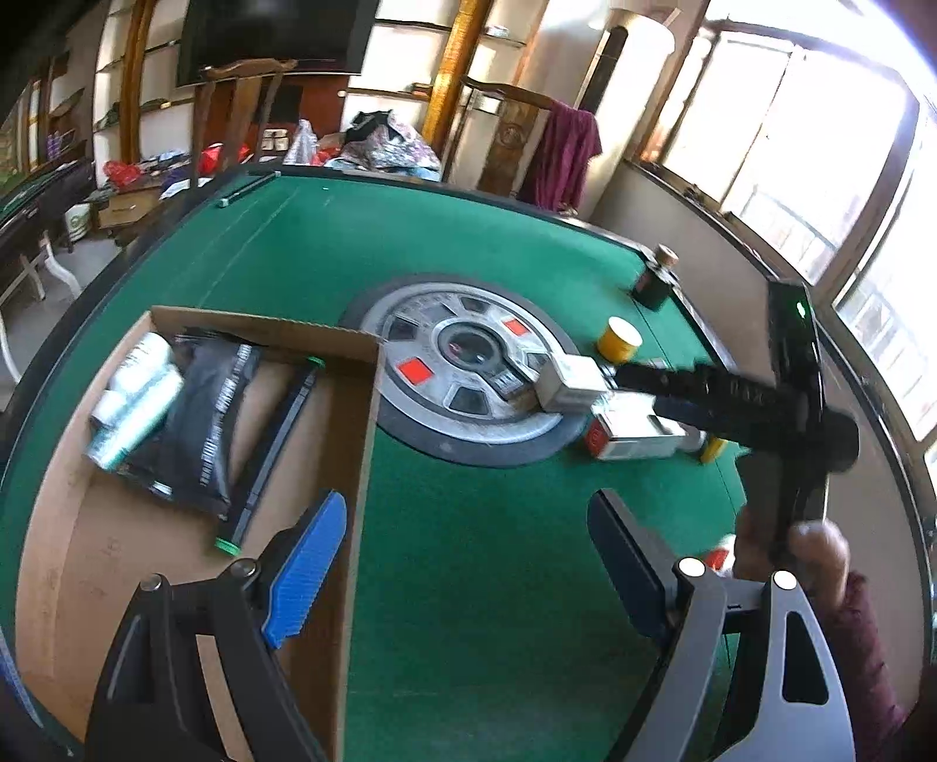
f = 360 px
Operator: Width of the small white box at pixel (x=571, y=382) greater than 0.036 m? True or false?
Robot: true
